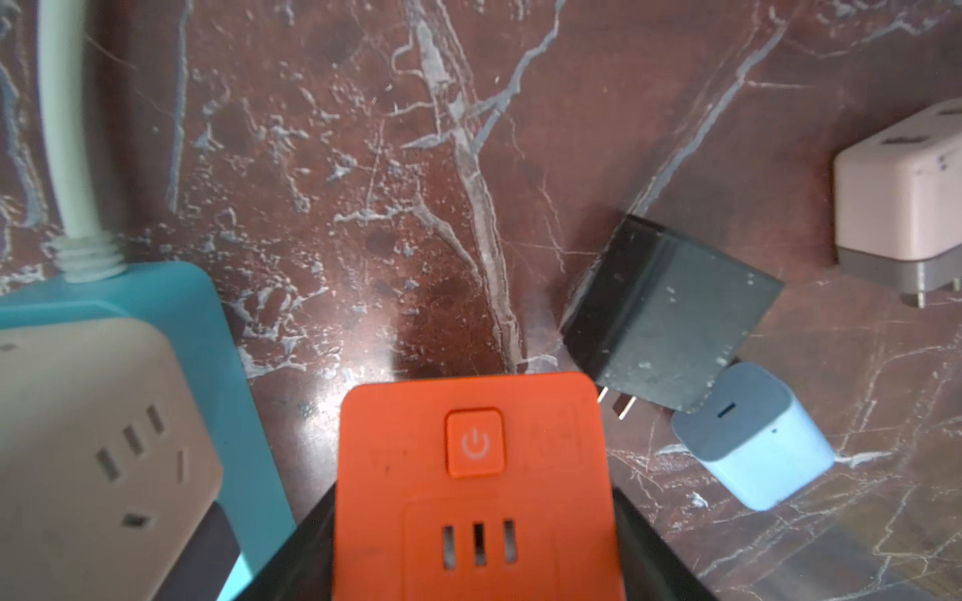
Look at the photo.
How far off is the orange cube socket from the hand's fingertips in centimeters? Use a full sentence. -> The separation between the fingertips and the orange cube socket measures 2.9 centimetres.
